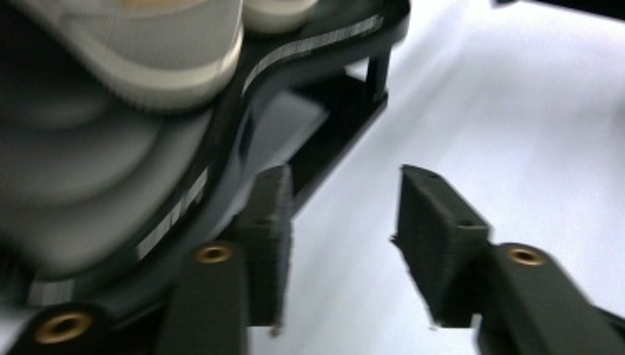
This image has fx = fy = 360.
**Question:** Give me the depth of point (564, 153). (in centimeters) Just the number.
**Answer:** 28.0

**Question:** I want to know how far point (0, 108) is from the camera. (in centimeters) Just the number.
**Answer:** 13.5

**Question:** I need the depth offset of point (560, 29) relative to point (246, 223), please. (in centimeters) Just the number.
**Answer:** 30.3

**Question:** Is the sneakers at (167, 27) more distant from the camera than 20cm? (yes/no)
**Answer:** No

